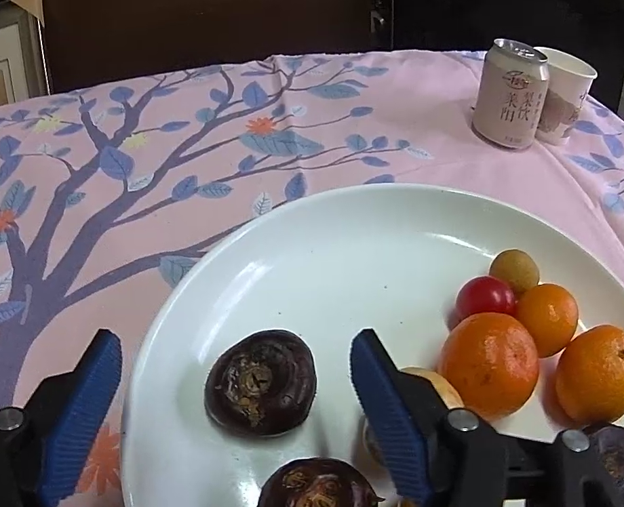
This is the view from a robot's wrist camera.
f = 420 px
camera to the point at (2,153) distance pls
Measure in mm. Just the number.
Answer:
305
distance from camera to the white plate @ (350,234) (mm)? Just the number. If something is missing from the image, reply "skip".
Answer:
228
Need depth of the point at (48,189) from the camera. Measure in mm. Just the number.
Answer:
270
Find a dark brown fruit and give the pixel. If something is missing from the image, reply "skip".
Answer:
(260,383)
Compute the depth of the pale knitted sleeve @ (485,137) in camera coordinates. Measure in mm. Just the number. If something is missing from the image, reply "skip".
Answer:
skip
